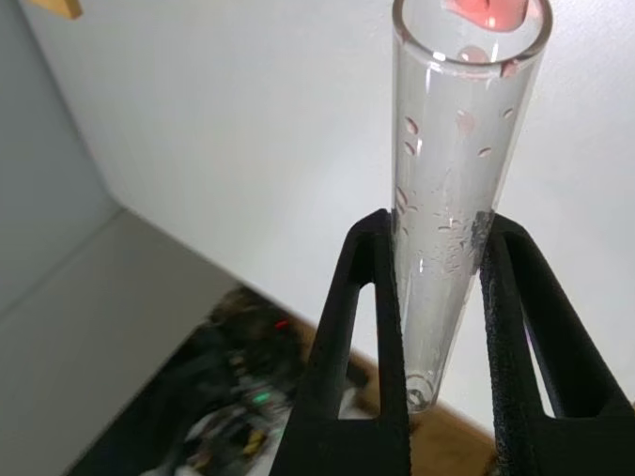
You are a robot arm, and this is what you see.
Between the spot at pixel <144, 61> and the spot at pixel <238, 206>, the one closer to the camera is the spot at pixel <144, 61>.
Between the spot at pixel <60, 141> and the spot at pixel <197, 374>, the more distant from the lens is the spot at pixel <197, 374>.
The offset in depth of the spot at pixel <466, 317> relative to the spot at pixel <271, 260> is -15.2 centimeters.
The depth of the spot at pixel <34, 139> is 66.3 centimeters.
